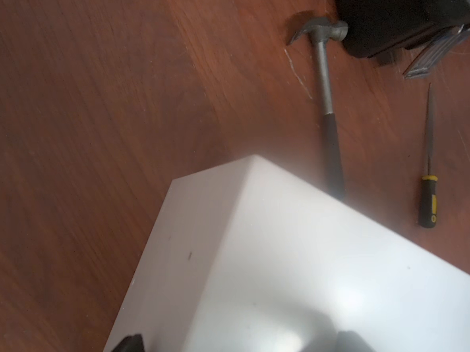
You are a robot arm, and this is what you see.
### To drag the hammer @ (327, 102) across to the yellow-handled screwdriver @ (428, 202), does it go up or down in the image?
down

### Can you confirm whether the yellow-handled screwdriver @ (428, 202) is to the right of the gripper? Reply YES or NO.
YES

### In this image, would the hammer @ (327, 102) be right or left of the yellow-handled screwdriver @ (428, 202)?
left

